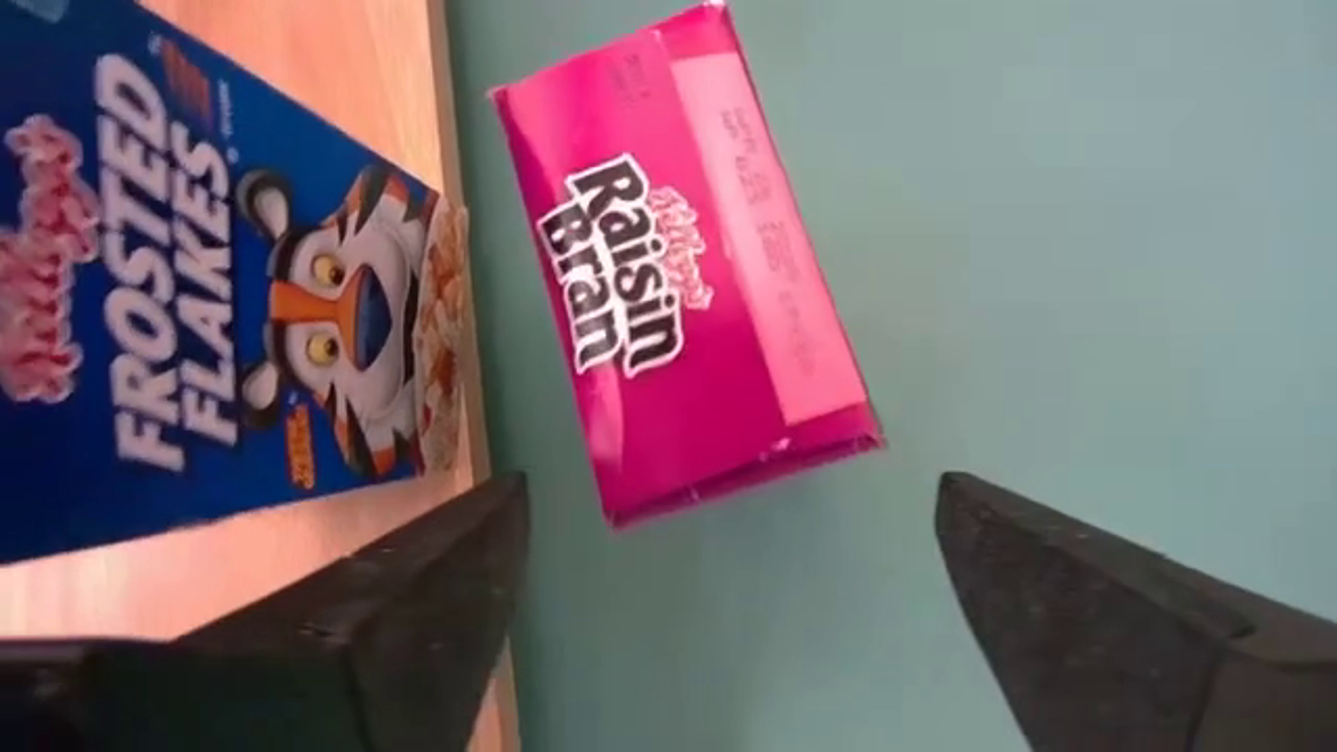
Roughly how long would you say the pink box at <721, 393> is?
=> Estimated 6.8 centimetres.
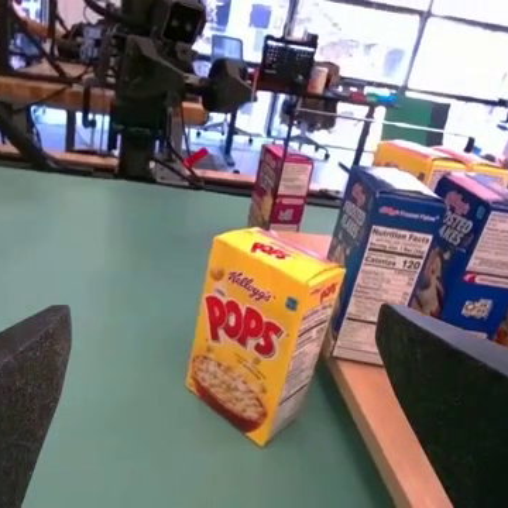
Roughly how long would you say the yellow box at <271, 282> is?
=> Estimated 12.8 centimetres.
